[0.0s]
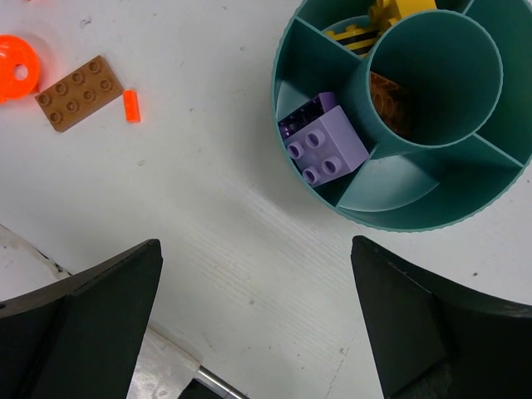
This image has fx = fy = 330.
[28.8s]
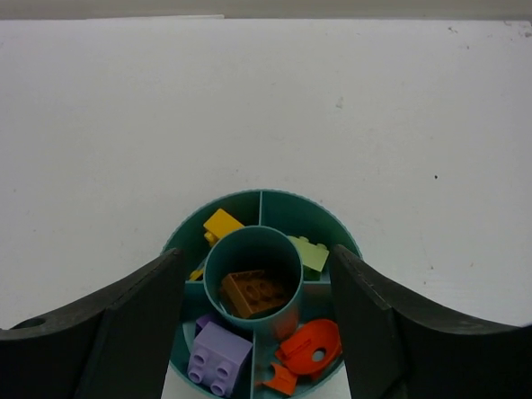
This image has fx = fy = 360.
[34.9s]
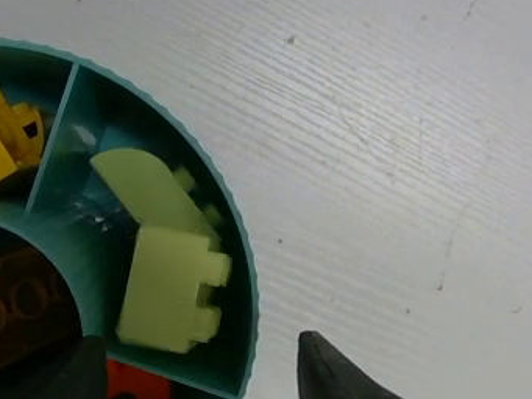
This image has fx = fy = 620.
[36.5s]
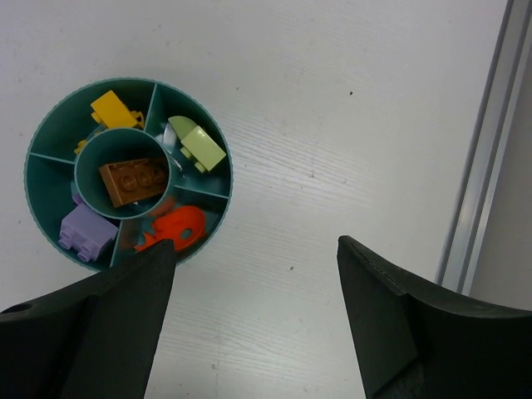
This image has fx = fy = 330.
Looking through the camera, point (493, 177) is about 41.2cm away.
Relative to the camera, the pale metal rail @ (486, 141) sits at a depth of 40.3cm.
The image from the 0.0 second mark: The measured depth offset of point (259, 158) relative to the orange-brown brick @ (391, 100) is 6.0cm.
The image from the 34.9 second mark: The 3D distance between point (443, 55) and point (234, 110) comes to 8.9cm.
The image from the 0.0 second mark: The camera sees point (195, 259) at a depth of 27.8cm.
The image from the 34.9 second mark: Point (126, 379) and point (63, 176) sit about 8.5cm from each other.
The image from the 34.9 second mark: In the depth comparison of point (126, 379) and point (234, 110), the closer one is point (126, 379).
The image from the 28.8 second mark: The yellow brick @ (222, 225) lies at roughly 26.6cm from the camera.
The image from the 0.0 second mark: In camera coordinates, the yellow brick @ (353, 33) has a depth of 20.3cm.
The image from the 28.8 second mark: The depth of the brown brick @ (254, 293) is 24.5cm.
